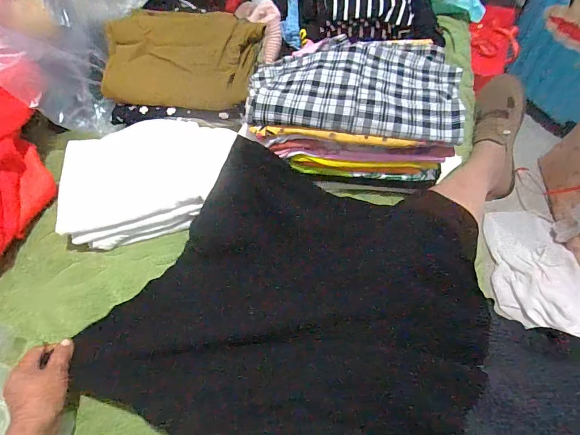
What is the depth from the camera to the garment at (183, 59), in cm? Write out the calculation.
Opposite edges: (108, 53), (258, 64)
True size parallel to the image plane ≈ 25.4 cm
Size in pixels = √((258 - 108)² + (64 - 53)²) = 150 px
Focal length ≈ 350 px
Depth = focal length · true size / size in pixels = 350 · 25.4 / 150 = 59.3 cm
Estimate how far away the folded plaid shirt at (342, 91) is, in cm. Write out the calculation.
Opposite edges: (249, 80), (463, 102)
True size parallel to the image plane ≈ 31.7 cm
Size in pixels = √((463 - 249)² + (102 - 80)²) = 215 px
Depth = focal length · true size / size in pixels = 350 · 31.7 / 215 = 51.6 cm
